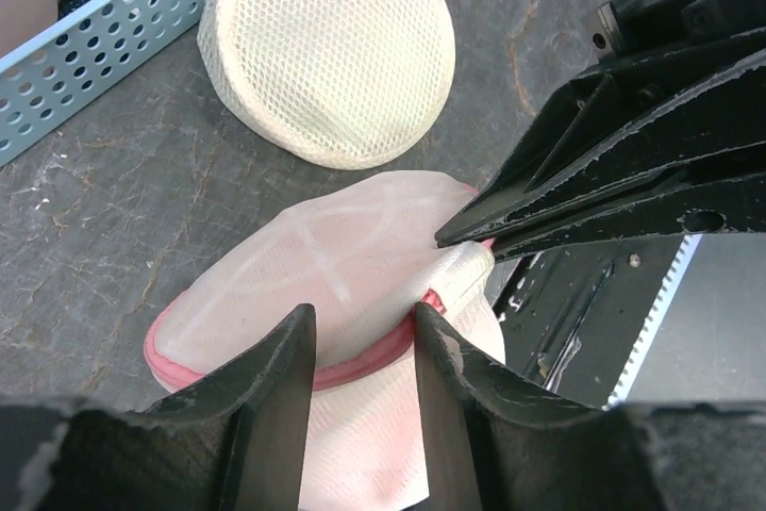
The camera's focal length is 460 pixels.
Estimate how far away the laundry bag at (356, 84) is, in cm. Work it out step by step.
True size ~ 16.3 cm
Edges: (213, 84), (450, 84)
Size in the image = 450 - 213 = 237 px
Distance from the camera = focal length * true size / size in the image = 460 * 16.3 / 237 = 31.6 cm
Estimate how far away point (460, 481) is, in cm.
7.4
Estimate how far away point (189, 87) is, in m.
0.33
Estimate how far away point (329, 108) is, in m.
0.30
